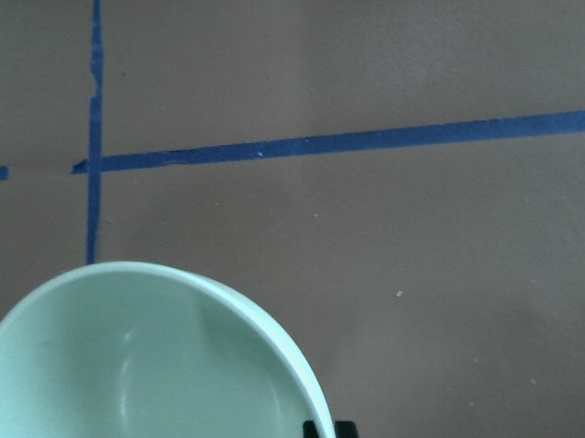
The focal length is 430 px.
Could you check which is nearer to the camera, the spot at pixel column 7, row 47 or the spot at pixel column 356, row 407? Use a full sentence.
Between the spot at pixel column 7, row 47 and the spot at pixel column 356, row 407, the one closer to the camera is the spot at pixel column 356, row 407.

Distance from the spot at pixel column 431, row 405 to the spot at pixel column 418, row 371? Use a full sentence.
Between the spot at pixel column 418, row 371 and the spot at pixel column 431, row 405, the distance is 1.7 centimeters.

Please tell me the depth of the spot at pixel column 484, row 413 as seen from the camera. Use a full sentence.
Looking through the camera, the spot at pixel column 484, row 413 is about 20.2 centimeters away.

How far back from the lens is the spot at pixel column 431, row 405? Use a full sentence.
As far as I can tell, the spot at pixel column 431, row 405 is 20.8 centimeters from the camera.

